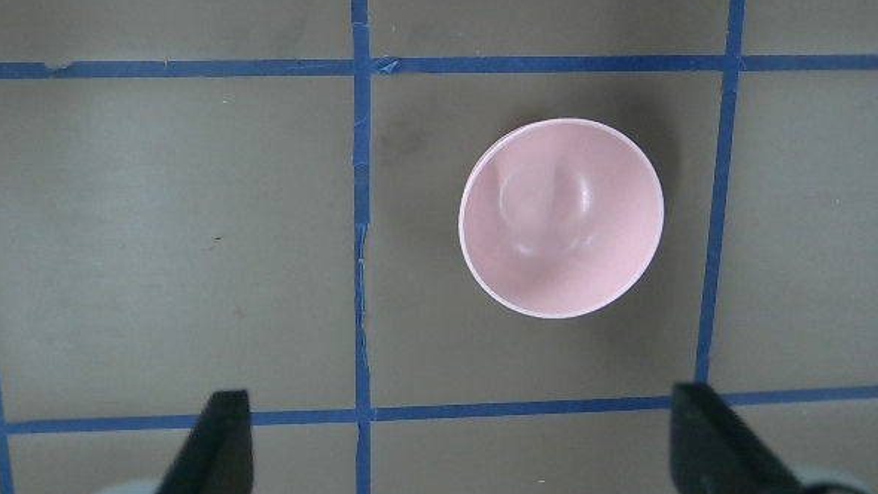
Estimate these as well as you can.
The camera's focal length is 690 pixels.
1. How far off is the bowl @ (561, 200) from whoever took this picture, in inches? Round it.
Relative to the camera, the bowl sits at a depth of 18 inches.
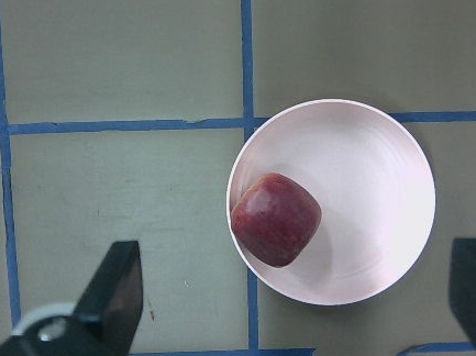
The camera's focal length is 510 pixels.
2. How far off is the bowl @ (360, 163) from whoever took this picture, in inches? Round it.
Relative to the camera, the bowl sits at a depth of 20 inches.
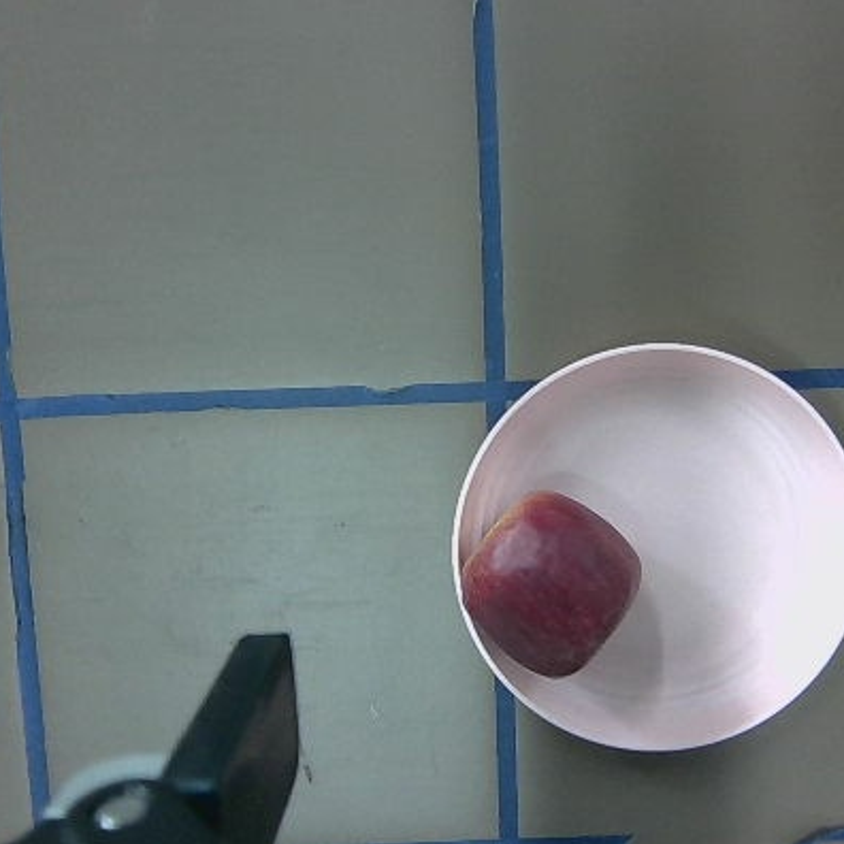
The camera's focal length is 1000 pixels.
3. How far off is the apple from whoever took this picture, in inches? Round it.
Relative to the camera, the apple sits at a depth of 17 inches.
